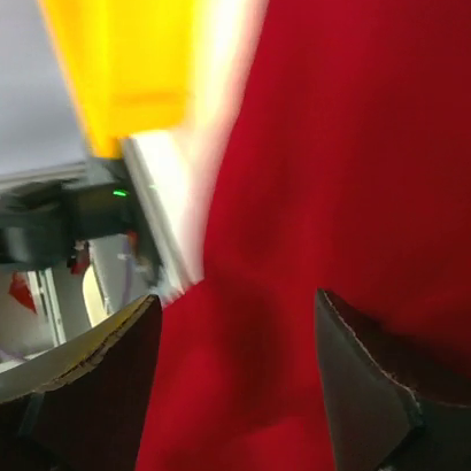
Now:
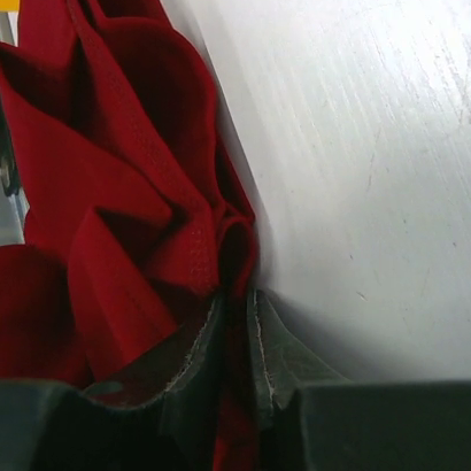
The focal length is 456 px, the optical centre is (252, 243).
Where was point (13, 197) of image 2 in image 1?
[154, 288]
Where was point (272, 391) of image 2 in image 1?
on the gripper
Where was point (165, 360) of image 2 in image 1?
on the gripper
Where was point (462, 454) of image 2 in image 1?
on the gripper
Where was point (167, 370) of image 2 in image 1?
on the gripper
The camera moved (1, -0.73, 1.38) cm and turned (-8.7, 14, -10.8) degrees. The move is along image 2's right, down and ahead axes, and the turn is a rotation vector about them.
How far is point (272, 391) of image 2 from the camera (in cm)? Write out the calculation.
Same point in image 1: it moves with the camera, so can't triangulate
Depth by eye ≈ 7.2 cm
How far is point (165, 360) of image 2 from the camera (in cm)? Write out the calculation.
Same point in image 1: it moves with the camera, so can't triangulate
Depth by eye ≈ 8.9 cm
